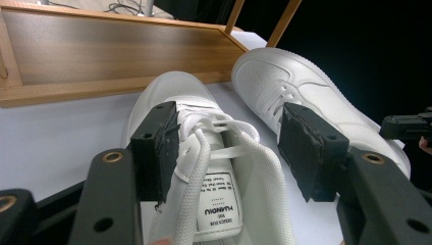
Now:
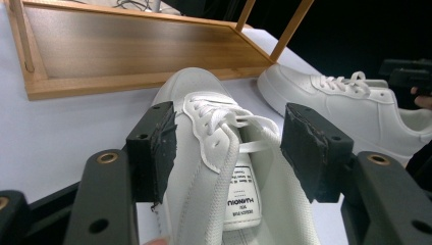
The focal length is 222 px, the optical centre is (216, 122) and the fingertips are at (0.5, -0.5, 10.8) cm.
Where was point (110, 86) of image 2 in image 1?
[90, 91]
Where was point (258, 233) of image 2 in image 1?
[239, 241]
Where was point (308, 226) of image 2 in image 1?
[286, 235]
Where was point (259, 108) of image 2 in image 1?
[244, 111]
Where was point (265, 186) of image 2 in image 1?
[246, 193]
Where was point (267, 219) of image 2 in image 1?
[248, 227]
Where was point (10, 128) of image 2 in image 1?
out of view
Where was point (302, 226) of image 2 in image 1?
[280, 235]
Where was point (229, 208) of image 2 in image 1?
[206, 218]
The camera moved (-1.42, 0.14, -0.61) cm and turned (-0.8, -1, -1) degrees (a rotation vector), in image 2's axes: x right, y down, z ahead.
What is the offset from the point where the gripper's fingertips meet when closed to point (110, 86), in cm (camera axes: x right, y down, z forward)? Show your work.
Match in image 1: (90, 91)
Lens distortion: small
Corrected for the turn = (90, 91) rotated by (0.8, 1, 1) degrees = (95, 86)
Parallax in x = 95 - 110 = -15 px
Pixels from centre = 95 - 216 = -121 px
Depth = (focal length * move right - pixels from centre * move ahead) / parallax = (222 * (-1.42) - (-121) * (-0.61)) / (-15) = (-315.24 - 73.81) / (-15) = -389.05 / (-15) = 25.9 cm
Right of the camera = (x - centre x) * depth / focal length = (110 - 216) * 25.9 / 222 = -12.4 cm
Down from the camera = (y - centre y) * depth / focal length = (86 - 122) * 25.9 / 222 = -4.2 cm
From the fingertips = (right, down, depth) - fingertips = (-12.4, -4.2, 25.9) - (0.5, -0.5, 10.8) = (-12.9, -3.7, 15.1) cm
If I closed now, would that point be between the fingertips? no
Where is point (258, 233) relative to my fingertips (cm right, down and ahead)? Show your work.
Match in image 1: (239, 241)
Lens distortion: small
Corrected for the turn = (239, 241) rotated by (0.8, 1, 1) degrees = (241, 238)
Parallax in x = 241 - 258 = -17 px
Pixels from centre = 241 - 216 = 25 px
Depth = (focal length * move right - pixels from centre * move ahead) / parallax = (222 * (-1.42) - 25 * (-0.61)) / (-17) = (-315.24 - (-15.25)) / (-17) = -299.99 / (-17) = 17.6 cm
Right of the camera = (x - centre x) * depth / focal length = (258 - 216) * 17.6 / 222 = 3.3 cm
Down from the camera = (y - centre y) * depth / focal length = (233 - 122) * 17.6 / 222 = 8.8 cm
From the fingertips = (right, down, depth) - fingertips = (3.3, 8.8, 17.6) - (0.5, -0.5, 10.8) = (2.8, 9.3, 6.8) cm
If I closed now, would that point be between the fingertips? no
